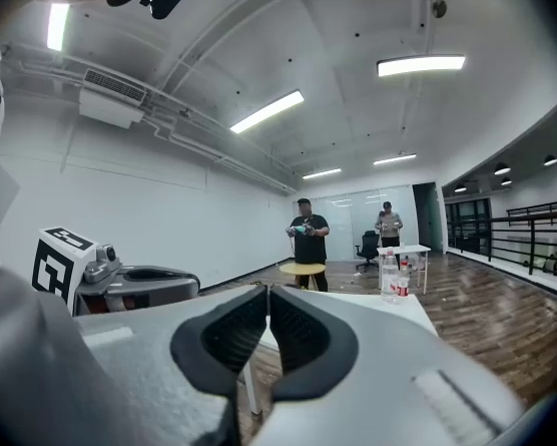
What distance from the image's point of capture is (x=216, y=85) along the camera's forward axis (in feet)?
5.992

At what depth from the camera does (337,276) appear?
11.522 ft

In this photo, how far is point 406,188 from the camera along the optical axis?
13.356ft

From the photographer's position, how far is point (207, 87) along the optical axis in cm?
182.2

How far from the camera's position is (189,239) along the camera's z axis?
2.574 meters

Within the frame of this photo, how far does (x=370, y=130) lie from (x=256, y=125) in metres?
3.122

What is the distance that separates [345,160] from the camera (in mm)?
5079

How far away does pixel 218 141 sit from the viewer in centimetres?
298.7

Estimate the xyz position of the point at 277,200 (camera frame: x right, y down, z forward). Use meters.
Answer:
(-0.013, -0.791, 5.335)

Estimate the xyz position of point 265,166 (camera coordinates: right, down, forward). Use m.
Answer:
(-0.383, -1.763, 4.498)

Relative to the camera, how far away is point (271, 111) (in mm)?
1722

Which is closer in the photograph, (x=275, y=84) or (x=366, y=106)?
(x=275, y=84)

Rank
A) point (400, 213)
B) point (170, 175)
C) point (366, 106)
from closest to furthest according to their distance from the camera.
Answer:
point (170, 175) → point (366, 106) → point (400, 213)

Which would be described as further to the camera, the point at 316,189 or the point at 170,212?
the point at 316,189

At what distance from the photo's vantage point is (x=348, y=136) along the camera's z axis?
3.778m

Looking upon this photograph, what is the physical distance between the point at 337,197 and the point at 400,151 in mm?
2619

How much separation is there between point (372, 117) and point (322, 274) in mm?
3789

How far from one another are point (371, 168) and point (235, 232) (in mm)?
4878

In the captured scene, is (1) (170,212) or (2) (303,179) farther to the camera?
(2) (303,179)

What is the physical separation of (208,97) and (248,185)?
2.442 m

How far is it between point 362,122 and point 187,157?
4.238m

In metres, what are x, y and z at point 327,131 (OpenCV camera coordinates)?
(1.350, -2.445, 3.579)

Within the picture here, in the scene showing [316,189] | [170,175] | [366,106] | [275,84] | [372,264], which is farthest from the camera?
[316,189]
